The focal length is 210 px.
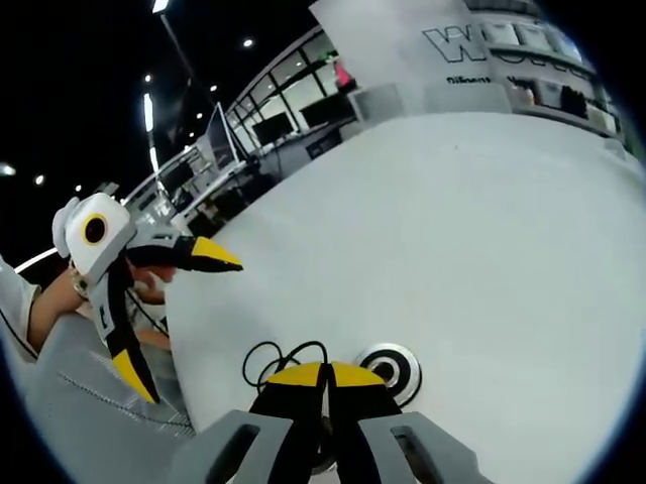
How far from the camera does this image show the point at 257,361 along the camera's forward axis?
166 mm

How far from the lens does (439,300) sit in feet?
0.462

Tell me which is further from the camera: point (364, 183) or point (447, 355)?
point (364, 183)

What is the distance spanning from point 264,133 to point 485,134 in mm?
2470

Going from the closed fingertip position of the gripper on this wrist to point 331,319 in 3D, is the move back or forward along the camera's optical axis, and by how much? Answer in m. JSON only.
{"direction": "forward", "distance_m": 0.047}

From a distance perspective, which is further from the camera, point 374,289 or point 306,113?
point 306,113

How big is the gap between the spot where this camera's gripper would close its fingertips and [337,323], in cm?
4.2

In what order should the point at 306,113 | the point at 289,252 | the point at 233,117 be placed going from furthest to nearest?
the point at 233,117 > the point at 306,113 > the point at 289,252

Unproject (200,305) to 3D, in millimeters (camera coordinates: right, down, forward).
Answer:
(-190, 73, 279)

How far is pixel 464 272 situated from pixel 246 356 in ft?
0.671

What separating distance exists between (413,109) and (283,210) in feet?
6.767

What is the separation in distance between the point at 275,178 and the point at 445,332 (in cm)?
254.2

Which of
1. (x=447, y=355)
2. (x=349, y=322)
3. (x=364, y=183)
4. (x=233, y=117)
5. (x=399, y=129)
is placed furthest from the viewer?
(x=233, y=117)

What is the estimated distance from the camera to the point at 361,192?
0.332 metres

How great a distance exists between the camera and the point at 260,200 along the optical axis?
0.570 metres

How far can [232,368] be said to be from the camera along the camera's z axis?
0.553ft

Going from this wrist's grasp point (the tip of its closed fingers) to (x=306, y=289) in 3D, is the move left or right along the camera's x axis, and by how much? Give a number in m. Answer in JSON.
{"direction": "left", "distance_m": 0.023}

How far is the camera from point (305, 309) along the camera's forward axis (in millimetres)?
192

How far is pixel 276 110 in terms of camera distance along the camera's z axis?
335.5cm

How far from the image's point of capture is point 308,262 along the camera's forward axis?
0.245 m

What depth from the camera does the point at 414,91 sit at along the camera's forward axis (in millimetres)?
1505

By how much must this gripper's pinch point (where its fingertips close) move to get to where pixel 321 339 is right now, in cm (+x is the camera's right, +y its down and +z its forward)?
(-0.7, 0.3, 3.5)

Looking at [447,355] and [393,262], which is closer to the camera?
[447,355]

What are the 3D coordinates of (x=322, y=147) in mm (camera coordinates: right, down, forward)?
(-31, -1106, 1954)

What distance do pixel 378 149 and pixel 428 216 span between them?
0.377 meters

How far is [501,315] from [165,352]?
0.389 meters

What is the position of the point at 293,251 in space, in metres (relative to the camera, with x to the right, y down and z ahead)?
(-0.043, -0.007, 0.279)
